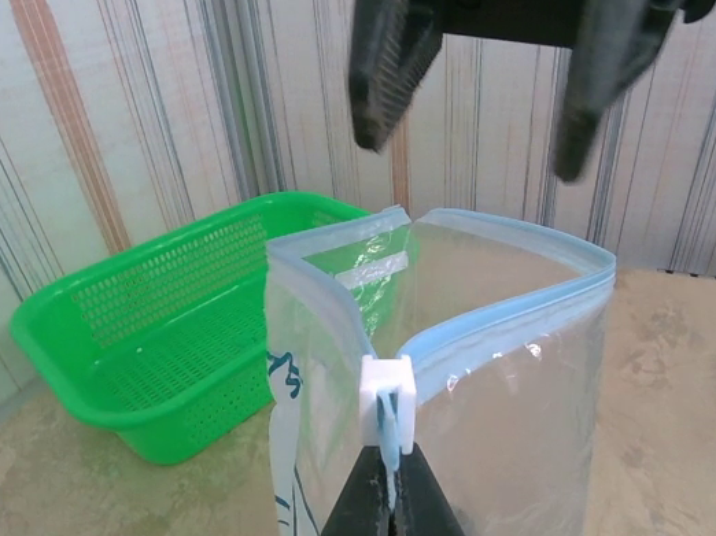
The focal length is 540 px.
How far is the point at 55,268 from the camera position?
62.5 centimetres

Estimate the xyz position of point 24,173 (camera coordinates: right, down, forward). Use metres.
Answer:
(-0.352, -0.100, 0.577)

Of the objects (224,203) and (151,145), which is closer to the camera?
(151,145)

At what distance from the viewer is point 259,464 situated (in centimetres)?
47.0

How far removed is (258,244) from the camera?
0.719m

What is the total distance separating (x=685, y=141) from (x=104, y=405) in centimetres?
73.6

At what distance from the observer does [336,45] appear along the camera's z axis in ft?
2.547

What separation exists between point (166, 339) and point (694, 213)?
27.20 inches

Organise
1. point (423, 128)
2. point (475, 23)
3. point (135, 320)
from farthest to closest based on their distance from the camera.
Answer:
point (423, 128), point (135, 320), point (475, 23)

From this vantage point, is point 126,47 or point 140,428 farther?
point 126,47

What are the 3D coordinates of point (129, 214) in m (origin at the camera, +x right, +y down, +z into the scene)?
(-0.299, -0.070, 0.713)

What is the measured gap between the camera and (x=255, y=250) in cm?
71.7

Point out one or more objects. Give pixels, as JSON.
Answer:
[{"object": "white slider", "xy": [388, 392]}, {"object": "zipper", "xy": [524, 299]}, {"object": "zip-top bag", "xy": [497, 450]}]

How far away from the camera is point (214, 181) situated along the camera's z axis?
2.811 ft

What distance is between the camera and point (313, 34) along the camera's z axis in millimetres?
781

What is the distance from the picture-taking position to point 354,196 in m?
0.892

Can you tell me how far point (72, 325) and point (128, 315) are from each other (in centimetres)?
6.1

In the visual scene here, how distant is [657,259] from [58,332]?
2.486ft
